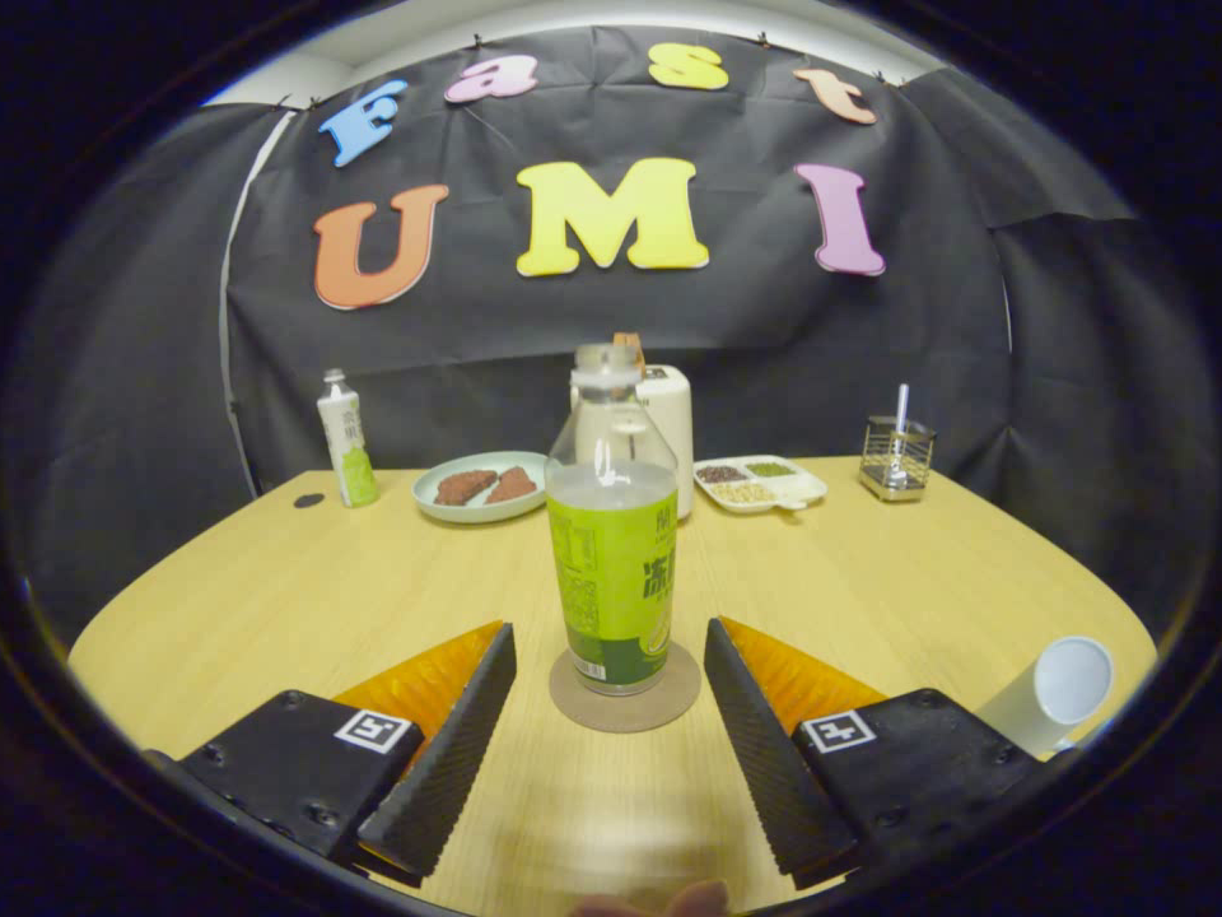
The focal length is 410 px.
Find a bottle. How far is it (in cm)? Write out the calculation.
Position in the image: (612, 466)
Edges: (549, 518), (676, 521)
Size in pixels = sqrt((676 - 549)^2 + (521 - 518)^2) = 127 px
Real size: about 5.2 cm
Distance from the camera = focal length * real size / size in pixels = 410 * 5.2 / 127 = 16.8 cm
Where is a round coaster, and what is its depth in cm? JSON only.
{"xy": [640, 711], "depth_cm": 18.3}
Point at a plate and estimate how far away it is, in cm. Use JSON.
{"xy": [471, 513], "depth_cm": 42.2}
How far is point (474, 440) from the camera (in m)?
0.69
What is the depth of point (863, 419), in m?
0.68
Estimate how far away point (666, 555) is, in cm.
17.2
